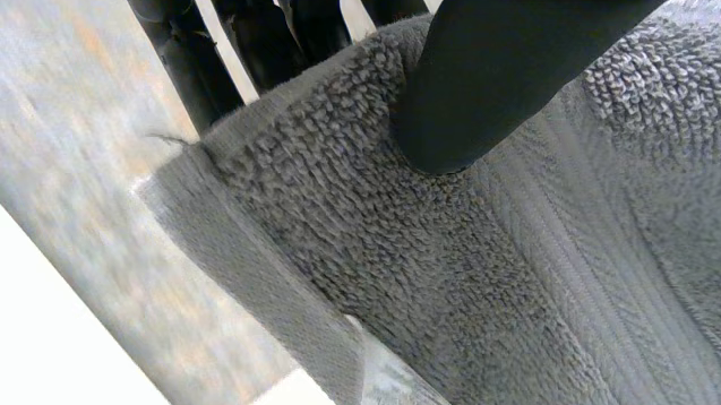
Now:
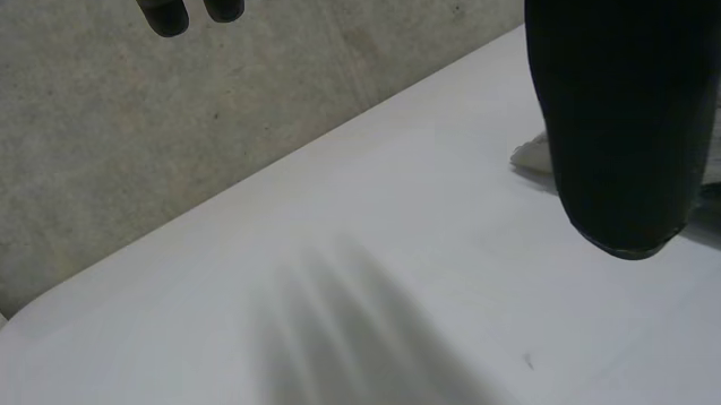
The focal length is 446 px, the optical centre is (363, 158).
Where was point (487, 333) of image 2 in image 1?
out of view
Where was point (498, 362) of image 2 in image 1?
out of view
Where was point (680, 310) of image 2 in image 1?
out of view
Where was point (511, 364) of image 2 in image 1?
out of view
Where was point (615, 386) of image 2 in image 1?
out of view
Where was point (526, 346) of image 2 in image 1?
out of view
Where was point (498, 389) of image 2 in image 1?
out of view
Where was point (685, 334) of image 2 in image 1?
out of view
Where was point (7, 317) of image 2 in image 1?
out of view
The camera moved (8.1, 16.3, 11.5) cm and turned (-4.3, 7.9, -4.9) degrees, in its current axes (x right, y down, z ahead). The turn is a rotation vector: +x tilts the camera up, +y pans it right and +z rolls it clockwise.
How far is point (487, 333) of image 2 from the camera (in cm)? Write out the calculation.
Same point in image 1: out of view, so can't triangulate
Depth ~ 22.1 cm
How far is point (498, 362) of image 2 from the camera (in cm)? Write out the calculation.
Same point in image 1: out of view, so can't triangulate
Depth ~ 20.3 cm
